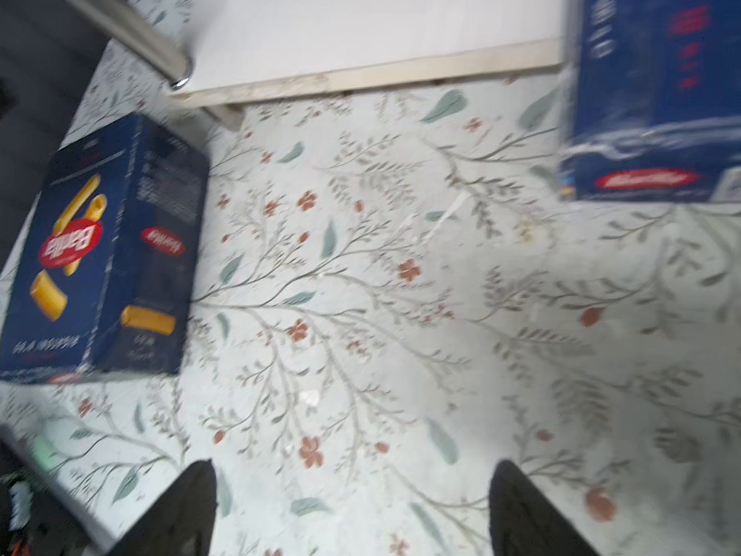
Say whether the arm needs to shift left or right to align with the spaghetti box at (99,301). Tell me briefly. With the gripper as reference, the spaghetti box at (99,301) sits to the left.
In the direction the gripper is pointing, how far off is the spaghetti box at (99,301)? No need to be exact. Tell me briefly. To be level with the spaghetti box at (99,301), the gripper must still advance 7 in.
